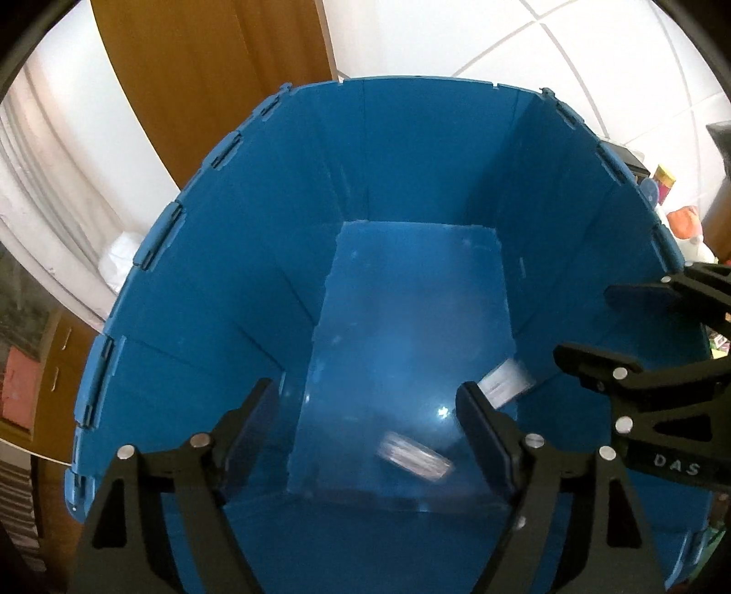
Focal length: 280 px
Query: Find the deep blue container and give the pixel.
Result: (219, 283)
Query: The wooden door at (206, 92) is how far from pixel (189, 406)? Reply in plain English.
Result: 52.6 cm or so.
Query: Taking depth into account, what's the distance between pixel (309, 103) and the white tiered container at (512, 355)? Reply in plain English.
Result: I don't see any white tiered container in this image.
